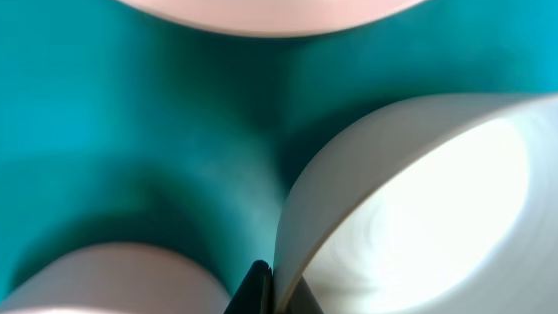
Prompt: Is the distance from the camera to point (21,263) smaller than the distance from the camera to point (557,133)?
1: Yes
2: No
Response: 2

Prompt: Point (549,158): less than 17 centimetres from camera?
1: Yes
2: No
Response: 1

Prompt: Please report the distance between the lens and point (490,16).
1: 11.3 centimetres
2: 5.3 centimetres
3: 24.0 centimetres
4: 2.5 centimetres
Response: 1

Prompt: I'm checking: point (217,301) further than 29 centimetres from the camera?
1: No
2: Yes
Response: 1

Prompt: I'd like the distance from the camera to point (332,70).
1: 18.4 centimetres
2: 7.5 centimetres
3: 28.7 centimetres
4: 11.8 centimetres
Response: 4

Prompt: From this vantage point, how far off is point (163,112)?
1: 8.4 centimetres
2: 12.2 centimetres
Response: 2

